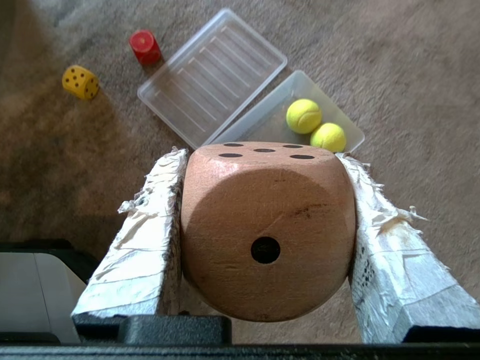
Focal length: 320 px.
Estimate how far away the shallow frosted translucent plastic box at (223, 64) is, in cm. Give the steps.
Real size ≈ 28.2 cm
Edges: (166, 123), (255, 32)
Apparent size = √((255 − 166)² + (123 − 32)²) = 127 px
Distance = focal length × real size ÷ apparent size = 320 × 28.2 ÷ 127 = 71.1 cm
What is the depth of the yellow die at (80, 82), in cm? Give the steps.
Real size ≈ 5.6 cm
Edges: (74, 94), (88, 70)
Apparent size = √((88 − 74)² + (94 − 70)²) = 28 px
Distance = focal length × real size ÷ apparent size = 320 × 5.6 ÷ 28 = 64.0 cm
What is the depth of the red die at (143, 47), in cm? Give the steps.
Real size ≈ 4.9 cm
Edges: (134, 52), (156, 42)
Apparent size = √((156 − 134)² + (52 − 42)²) = 24 px
Distance = focal length × real size ÷ apparent size = 320 × 4.9 ÷ 24 = 65.3 cm
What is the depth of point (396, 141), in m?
0.672
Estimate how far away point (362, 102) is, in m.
0.683
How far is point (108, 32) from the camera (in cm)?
71.2
